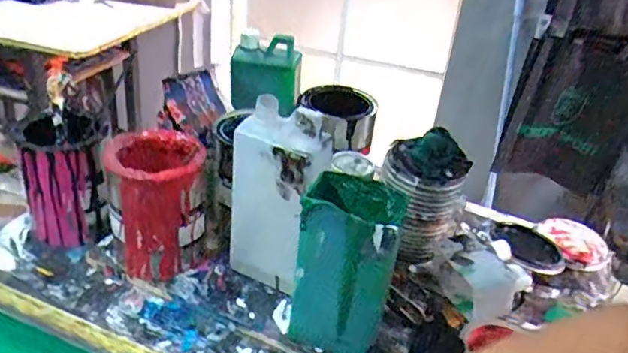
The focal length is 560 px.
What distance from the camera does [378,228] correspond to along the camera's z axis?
0.486m

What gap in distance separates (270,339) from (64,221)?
0.308 metres

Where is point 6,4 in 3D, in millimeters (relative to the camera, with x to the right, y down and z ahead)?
(-1008, -564, 1851)

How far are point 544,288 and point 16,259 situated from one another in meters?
0.670

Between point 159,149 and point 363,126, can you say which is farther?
point 363,126

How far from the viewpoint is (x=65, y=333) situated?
53.2 cm

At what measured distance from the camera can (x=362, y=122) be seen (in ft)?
2.537

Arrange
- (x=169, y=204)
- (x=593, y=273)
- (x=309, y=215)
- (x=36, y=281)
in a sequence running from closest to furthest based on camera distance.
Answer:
(x=309, y=215)
(x=169, y=204)
(x=36, y=281)
(x=593, y=273)

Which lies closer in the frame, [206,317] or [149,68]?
[206,317]

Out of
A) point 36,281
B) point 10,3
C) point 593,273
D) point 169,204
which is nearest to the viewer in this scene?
point 169,204

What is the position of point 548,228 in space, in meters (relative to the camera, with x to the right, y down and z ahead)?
(0.346, 0.077, 0.816)

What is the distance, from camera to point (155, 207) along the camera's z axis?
0.592m

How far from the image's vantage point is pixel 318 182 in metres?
0.554

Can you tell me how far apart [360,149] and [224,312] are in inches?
12.06

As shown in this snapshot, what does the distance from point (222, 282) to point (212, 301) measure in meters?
0.029

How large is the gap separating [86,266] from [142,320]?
116 millimetres

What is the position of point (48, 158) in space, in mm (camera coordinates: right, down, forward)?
(-314, -22, 666)

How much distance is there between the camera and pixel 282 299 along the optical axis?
636 millimetres

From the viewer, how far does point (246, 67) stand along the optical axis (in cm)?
77.5

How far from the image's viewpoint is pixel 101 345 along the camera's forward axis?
51.8 centimetres

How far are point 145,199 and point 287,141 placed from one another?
161 mm

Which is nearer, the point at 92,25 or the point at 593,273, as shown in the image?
the point at 593,273

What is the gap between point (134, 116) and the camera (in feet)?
6.631
